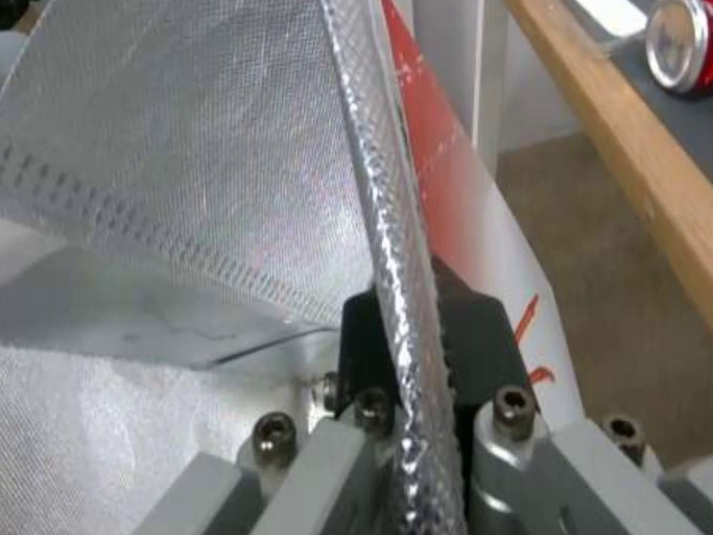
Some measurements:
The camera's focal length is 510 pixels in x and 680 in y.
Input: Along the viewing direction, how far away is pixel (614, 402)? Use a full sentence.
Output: From the lens, pixel (614, 402) is about 102.3 centimetres away.
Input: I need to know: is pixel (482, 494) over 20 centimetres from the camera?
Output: no
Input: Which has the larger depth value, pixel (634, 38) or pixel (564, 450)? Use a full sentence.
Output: When pixel (634, 38) and pixel (564, 450) are compared by camera distance, the farther is pixel (634, 38).
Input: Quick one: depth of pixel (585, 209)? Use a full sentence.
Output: Looking through the camera, pixel (585, 209) is about 135.8 centimetres away.
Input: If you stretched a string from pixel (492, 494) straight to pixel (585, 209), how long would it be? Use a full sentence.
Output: Measured in 3D, the distance from pixel (492, 494) to pixel (585, 209) is 140.5 centimetres.
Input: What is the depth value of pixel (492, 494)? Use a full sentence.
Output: The camera is separated from pixel (492, 494) by 9.4 centimetres.
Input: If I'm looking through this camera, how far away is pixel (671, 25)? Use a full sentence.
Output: Along the camera's viewing axis, pixel (671, 25) is 33.8 centimetres out.
